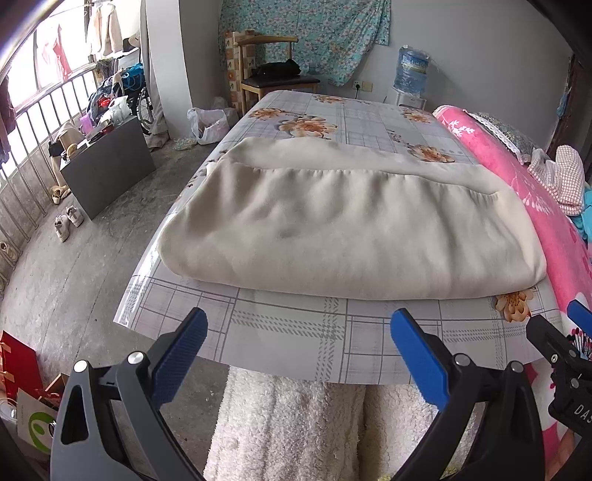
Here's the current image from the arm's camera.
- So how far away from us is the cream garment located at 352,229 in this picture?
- about 8.7 inches
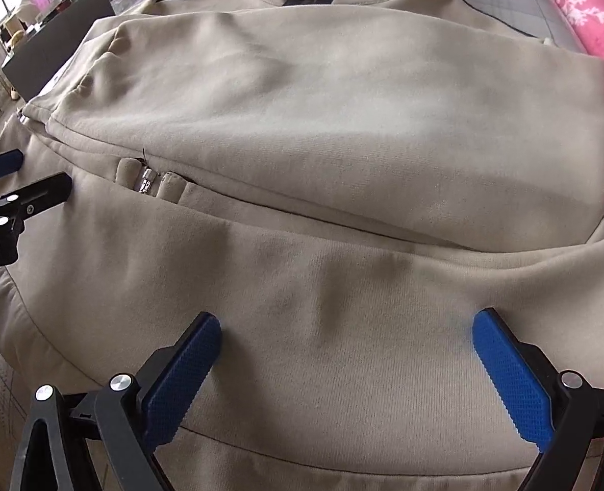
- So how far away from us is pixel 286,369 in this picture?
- about 4.0 inches
